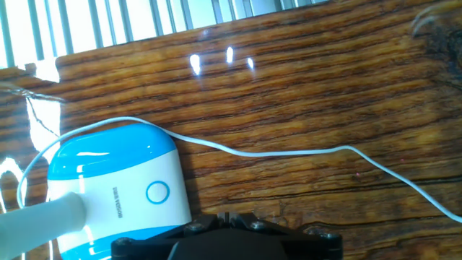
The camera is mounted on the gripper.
- the button span across: 2.5 cm
